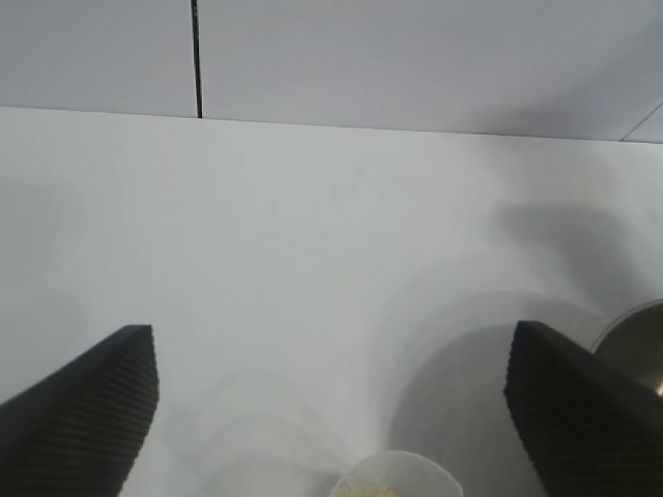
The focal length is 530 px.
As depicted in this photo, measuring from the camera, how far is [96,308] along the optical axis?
1.114ft

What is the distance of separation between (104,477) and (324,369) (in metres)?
0.26

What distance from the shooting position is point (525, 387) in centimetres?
11.4

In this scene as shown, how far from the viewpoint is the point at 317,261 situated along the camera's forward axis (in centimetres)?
39.7

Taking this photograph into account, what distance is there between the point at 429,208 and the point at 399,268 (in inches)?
2.76

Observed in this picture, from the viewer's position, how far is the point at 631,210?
1.657 feet

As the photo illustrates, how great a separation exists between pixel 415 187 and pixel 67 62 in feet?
0.93

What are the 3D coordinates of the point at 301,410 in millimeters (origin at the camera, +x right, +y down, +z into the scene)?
(-23, 106, 336)

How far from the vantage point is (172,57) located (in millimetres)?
387

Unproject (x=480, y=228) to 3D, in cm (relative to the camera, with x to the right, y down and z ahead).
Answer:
(12.0, -1.1, 45.2)

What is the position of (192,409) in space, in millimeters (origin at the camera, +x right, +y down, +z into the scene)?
(-87, 100, 321)

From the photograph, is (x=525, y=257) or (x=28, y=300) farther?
(x=525, y=257)

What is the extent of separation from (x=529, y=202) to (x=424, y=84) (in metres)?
0.14

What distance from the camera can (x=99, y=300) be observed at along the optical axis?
0.34 meters

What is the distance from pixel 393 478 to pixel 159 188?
0.842 ft

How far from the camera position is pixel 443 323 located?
393 millimetres

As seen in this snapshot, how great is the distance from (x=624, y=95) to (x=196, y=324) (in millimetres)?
426

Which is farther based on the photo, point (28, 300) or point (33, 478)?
point (28, 300)

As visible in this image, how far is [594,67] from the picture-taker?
455mm

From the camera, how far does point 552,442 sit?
0.339ft

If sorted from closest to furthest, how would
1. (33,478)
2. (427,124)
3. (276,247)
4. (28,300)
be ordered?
1. (33,478)
2. (28,300)
3. (276,247)
4. (427,124)

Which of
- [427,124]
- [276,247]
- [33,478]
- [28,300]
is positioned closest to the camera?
[33,478]

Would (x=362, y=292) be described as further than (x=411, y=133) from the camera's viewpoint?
No
